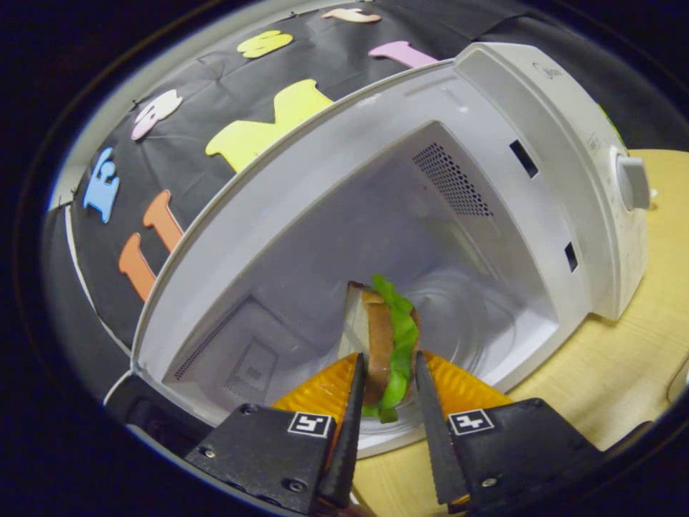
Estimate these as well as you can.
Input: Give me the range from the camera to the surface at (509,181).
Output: 8.4 cm
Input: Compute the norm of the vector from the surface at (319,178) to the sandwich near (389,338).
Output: 9.8 cm
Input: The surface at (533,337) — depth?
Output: 11.9 cm
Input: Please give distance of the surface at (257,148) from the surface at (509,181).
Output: 49.2 cm
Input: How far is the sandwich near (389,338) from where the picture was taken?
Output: 11.7 cm
